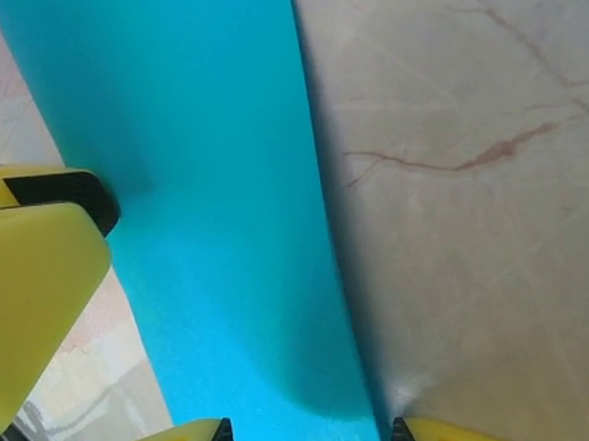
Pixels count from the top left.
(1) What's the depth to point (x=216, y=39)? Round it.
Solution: Looks like 9 cm.
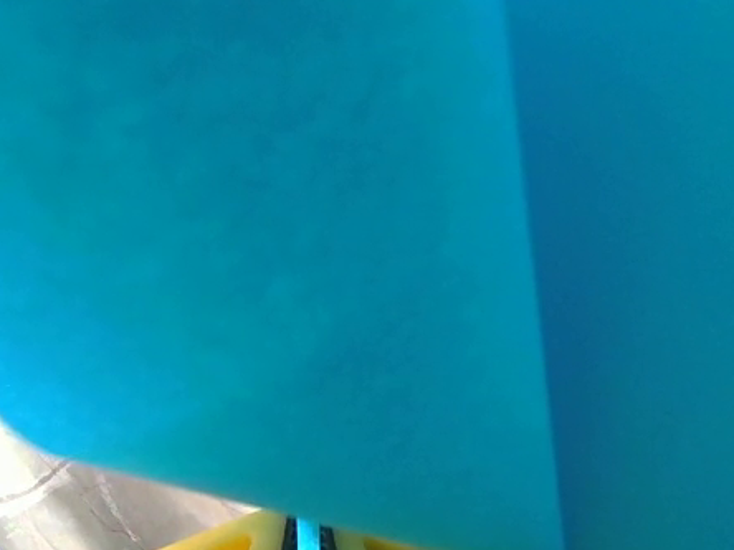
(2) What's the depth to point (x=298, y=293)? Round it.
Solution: Looks like 6 cm.
